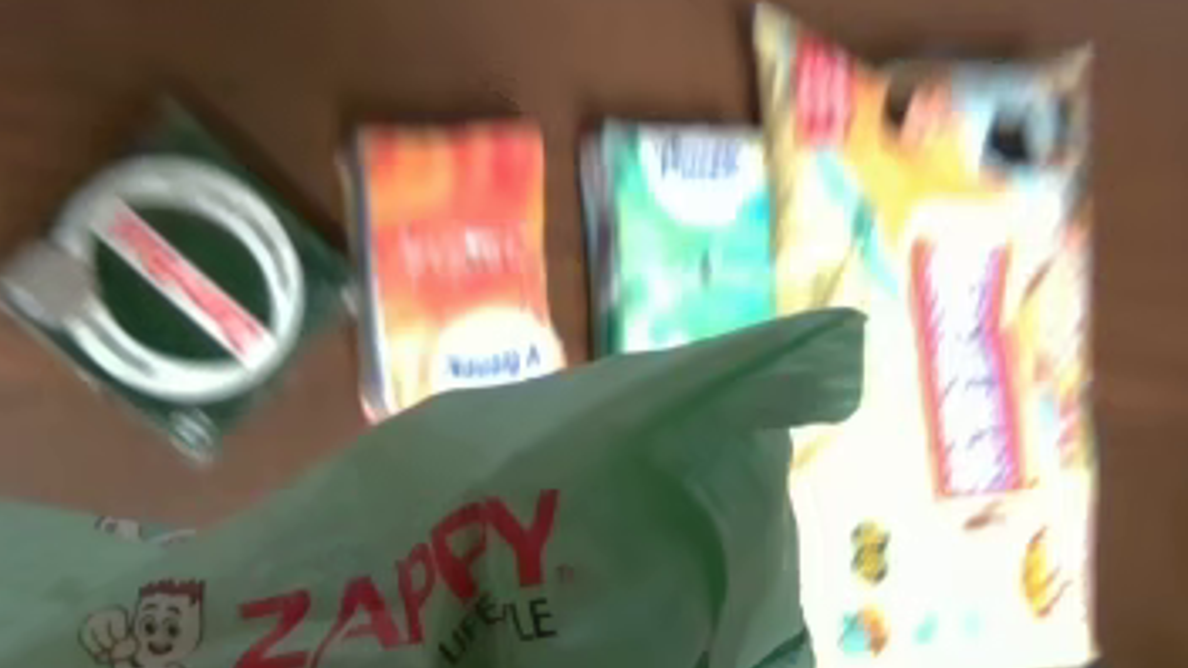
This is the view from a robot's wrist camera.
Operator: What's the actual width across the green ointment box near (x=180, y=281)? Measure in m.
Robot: It's about 0.062 m across.
